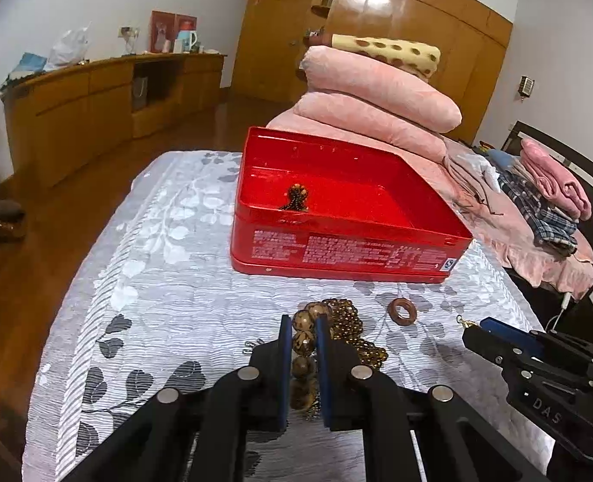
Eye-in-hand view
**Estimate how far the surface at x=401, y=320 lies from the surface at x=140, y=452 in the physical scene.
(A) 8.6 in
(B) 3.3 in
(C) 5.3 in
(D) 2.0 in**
(A) 8.6 in

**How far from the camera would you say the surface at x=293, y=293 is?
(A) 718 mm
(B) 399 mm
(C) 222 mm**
(C) 222 mm

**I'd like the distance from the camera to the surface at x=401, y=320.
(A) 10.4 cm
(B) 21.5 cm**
(B) 21.5 cm

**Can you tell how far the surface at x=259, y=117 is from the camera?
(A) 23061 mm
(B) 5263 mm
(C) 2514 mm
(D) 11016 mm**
(C) 2514 mm

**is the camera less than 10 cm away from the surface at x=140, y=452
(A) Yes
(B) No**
(A) Yes

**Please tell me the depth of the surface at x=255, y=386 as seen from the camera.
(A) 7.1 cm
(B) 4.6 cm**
(A) 7.1 cm

